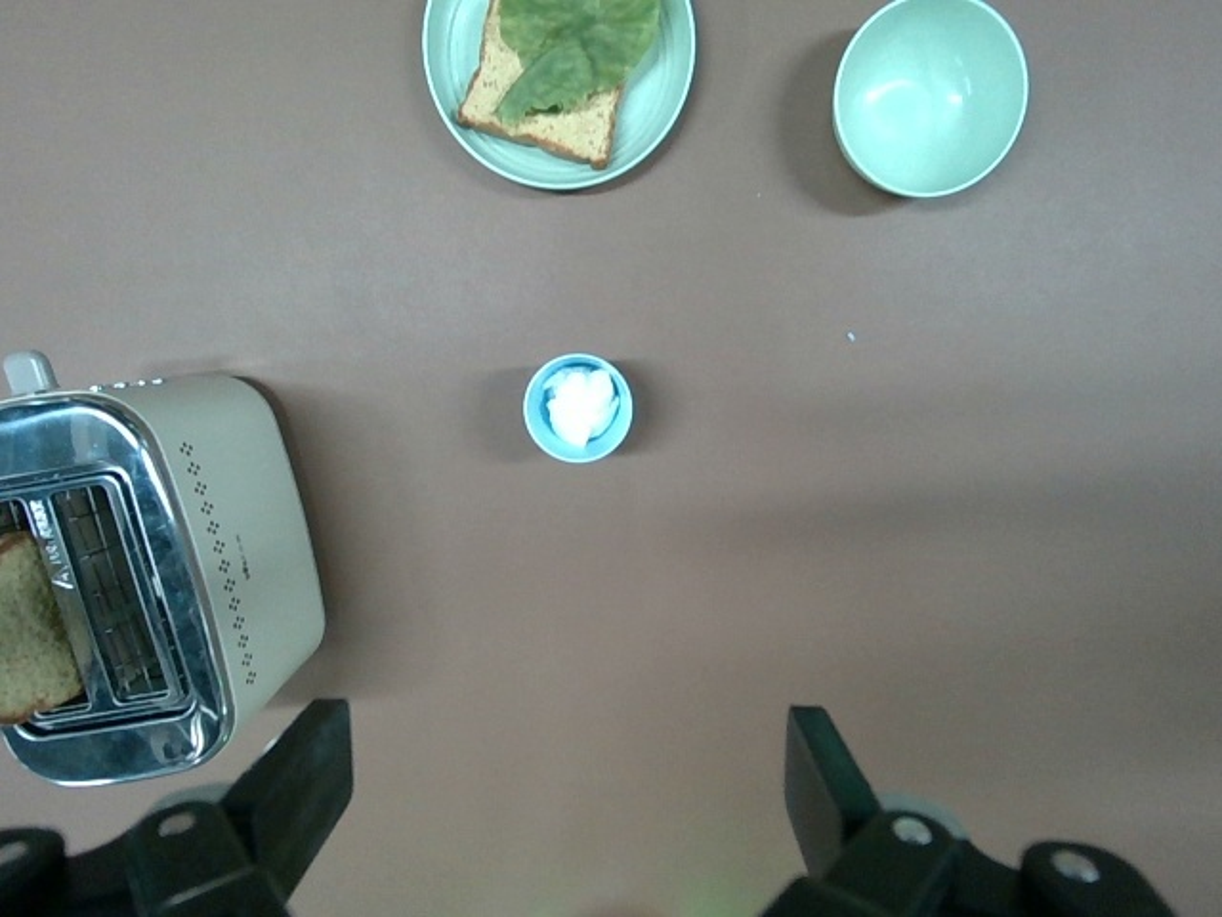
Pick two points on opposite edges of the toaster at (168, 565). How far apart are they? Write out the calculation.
Actual size ≈ 18.1 cm
Opposite edges: (47, 568), (314, 563)
Size in the image = √((314 − 47)² + (568 − 563)²) = 267 px
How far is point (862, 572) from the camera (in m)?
0.626
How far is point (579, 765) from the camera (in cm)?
66.0
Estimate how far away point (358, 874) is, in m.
0.683
